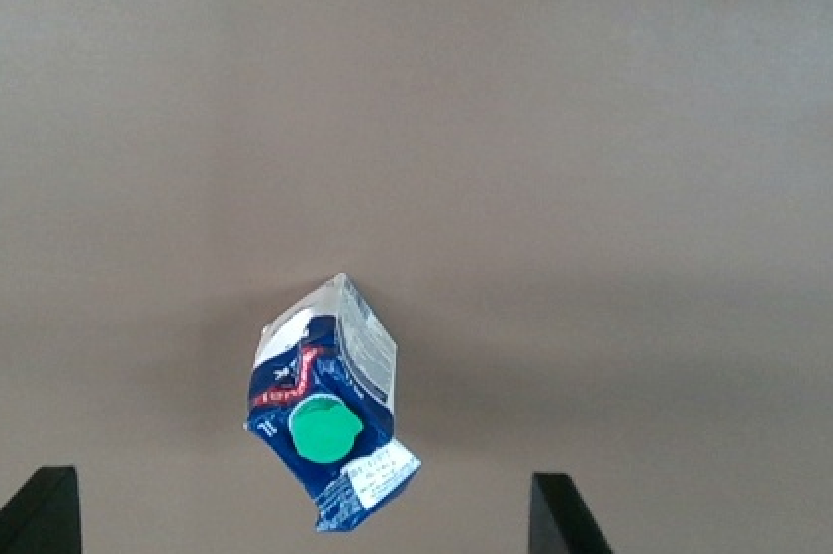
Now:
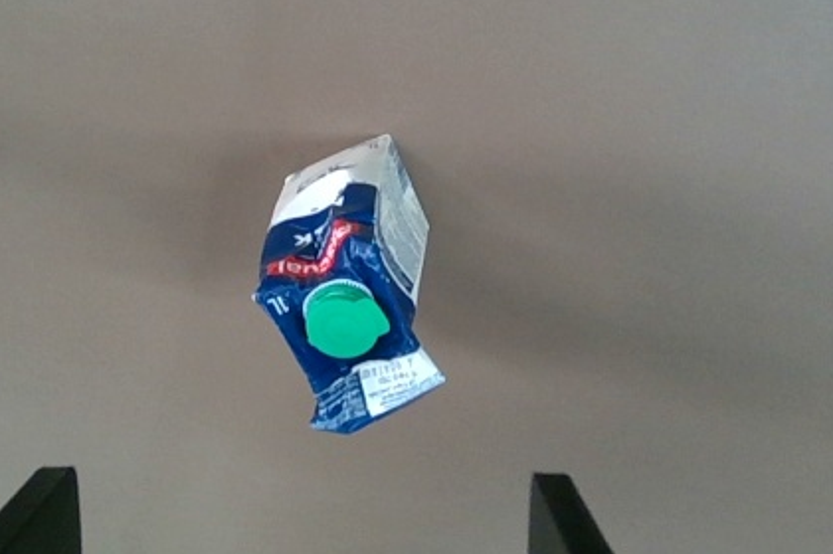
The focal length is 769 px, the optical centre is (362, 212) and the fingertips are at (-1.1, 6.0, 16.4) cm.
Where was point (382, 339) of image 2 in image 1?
[359, 437]
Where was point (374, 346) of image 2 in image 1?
[354, 446]
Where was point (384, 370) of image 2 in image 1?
[368, 466]
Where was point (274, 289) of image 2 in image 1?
[261, 416]
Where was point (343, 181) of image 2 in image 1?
[306, 317]
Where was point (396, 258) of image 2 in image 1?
[367, 374]
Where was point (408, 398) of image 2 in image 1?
[394, 486]
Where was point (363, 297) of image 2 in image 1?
[335, 404]
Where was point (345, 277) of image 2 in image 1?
[318, 392]
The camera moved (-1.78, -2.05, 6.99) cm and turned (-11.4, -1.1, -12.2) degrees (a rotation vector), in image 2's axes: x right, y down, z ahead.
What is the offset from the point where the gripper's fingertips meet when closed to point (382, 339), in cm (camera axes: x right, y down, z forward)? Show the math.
In image 1: (359, 437)
Lens distortion: small
Without the rotation = (359, 437) rotated by (11.4, 1.1, 12.2) degrees = (344, 275)
Shift in y = 275 - 339 = -64 px
Pixels from centre = 275 - 212 = 63 px
Depth = (focal length * move down - pixels from centre * move ahead) / shift = (769 * (-2.05) - 63 * 6.99) / (-64) = (-1576.45 - 440.37) / (-64) = -2016.82 / (-64) = 31.5 cm
Right of the camera = (x - centre x) * depth / focal length = (382 - 362) * 31.5 / 769 = 0.8 cm
Down from the camera = (y - centre y) * depth / focal length = (339 - 212) * 31.5 / 769 = 5.2 cm
From the fingertips = (right, down, depth) - fingertips = (0.8, 5.2, 31.5) - (-1.1, 6.0, 16.4) = (1.9, -0.8, 15.1) cm
Is that point where the fingertips would close? no
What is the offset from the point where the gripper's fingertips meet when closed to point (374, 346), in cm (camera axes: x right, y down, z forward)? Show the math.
In image 1: (354, 446)
Lens distortion: small
Without the rotation = (354, 446) rotated by (11.4, 1.1, 12.2) degrees = (337, 282)
Shift in y = 282 - 346 = -64 px
Pixels from centre = 282 - 212 = 70 px
Depth = (focal length * move down - pixels from centre * move ahead) / shift = (769 * (-2.05) - 70 * 6.99) / (-64) = (-1576.45 - 489.3) / (-64) = -2065.75 / (-64) = 32.3 cm
Right of the camera = (x - centre x) * depth / focal length = (374 - 362) * 32.3 / 769 = 0.5 cm
Down from the camera = (y - centre y) * depth / focal length = (346 - 212) * 32.3 / 769 = 5.6 cm
From the fingertips = (right, down, depth) - fingertips = (0.5, 5.6, 32.3) - (-1.1, 6.0, 16.4) = (1.6, -0.4, 15.9) cm
Is that point where the fingertips would close? no
